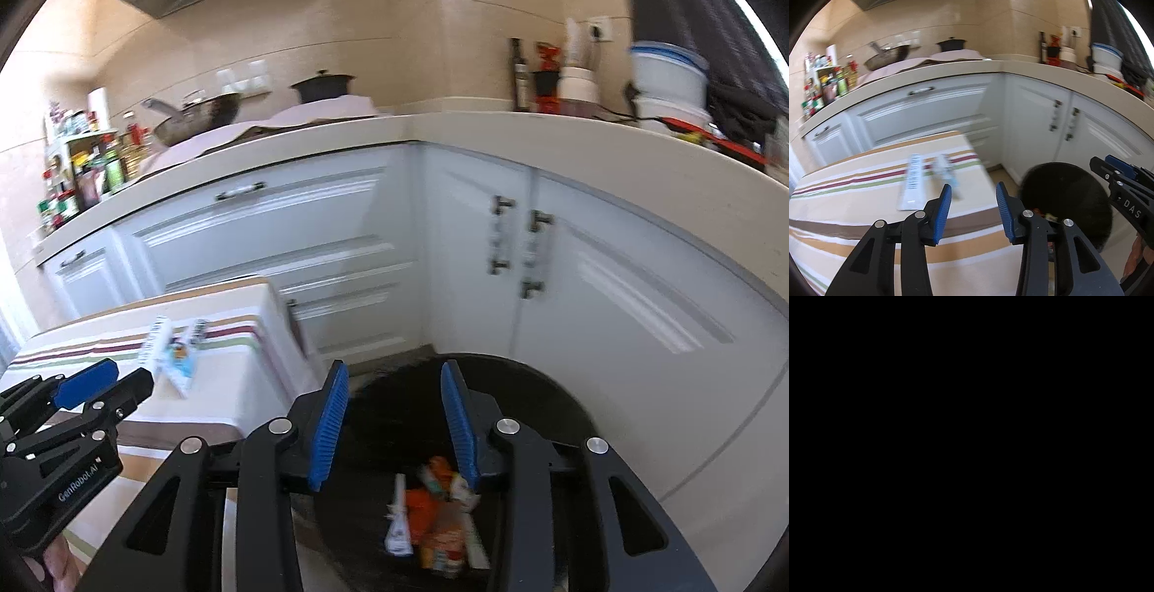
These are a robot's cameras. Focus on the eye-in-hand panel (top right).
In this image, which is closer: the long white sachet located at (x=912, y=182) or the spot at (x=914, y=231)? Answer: spot at (x=914, y=231)
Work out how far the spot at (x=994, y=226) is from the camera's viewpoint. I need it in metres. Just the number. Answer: 0.163
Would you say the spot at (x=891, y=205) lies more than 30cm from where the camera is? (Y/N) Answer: N
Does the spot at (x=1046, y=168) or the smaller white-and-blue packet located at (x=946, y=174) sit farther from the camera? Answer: spot at (x=1046, y=168)
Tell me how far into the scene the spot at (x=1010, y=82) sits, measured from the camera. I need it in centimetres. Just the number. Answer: 62.2
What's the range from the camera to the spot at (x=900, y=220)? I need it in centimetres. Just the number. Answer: 17.1
